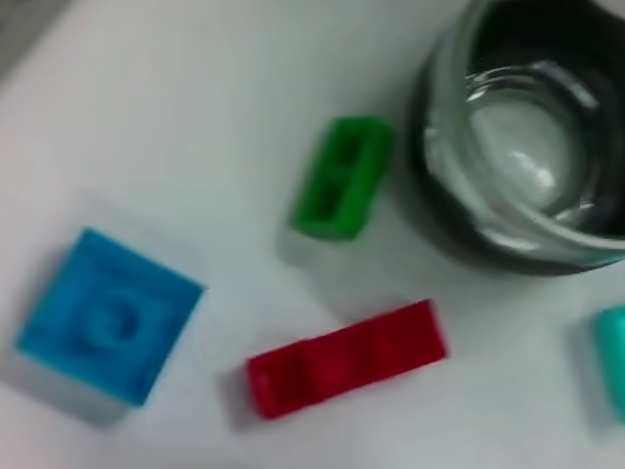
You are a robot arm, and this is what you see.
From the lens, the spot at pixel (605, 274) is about 9.8 in away.
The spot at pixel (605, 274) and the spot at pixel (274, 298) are 3.8 in apart.
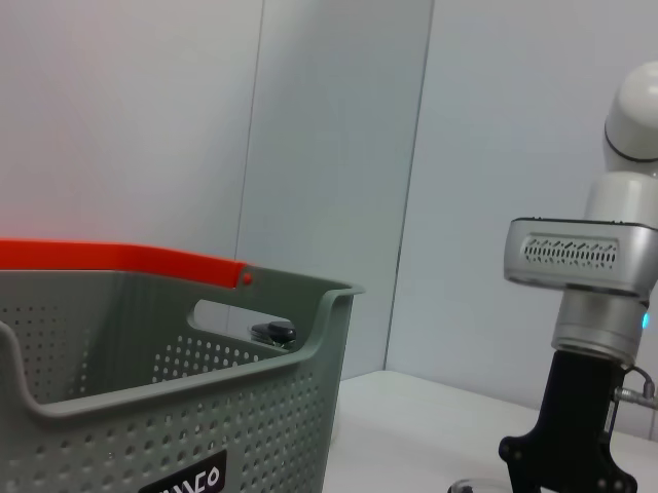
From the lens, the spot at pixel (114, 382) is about 21.3 in away.
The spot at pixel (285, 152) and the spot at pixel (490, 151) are 14.1 in apart.
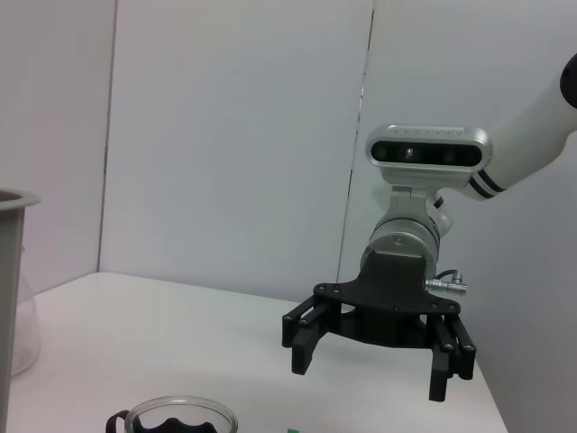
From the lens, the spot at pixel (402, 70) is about 32.1 in away.
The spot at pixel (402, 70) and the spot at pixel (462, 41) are 3.6 in apart.
